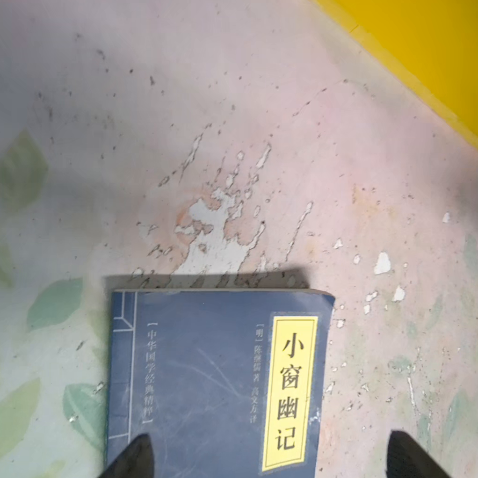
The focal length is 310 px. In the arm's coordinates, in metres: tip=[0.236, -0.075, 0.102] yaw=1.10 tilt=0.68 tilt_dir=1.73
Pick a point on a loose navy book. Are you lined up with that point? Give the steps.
Loose navy book: pixel (211, 395)
Where the gripper would land if lowered straight down: (178, 360)
Offset right in the image ≈ 0.017 m
Offset up in the image ≈ -0.022 m
Image right, in the arm's axes = (cos(yaw), sin(yaw)) = (cos(1.10), sin(1.10)) = (0.454, 0.891)
Image up, in the arm's axes = (-sin(yaw), cos(yaw)) = (-0.891, 0.454)
Move = offset right × image right + offset up × image up = 0.017 × (0.454, 0.891) + (-0.022) × (-0.891, 0.454) = (0.027, 0.005) m
Target = tip + move = (0.236, -0.075) + (0.027, 0.005) = (0.263, -0.070) m
Length of the move = √(0.027² + 0.005²) = 0.027 m
Lined up (within 0.02 m)? 0.027 ≥ 0.02, so no
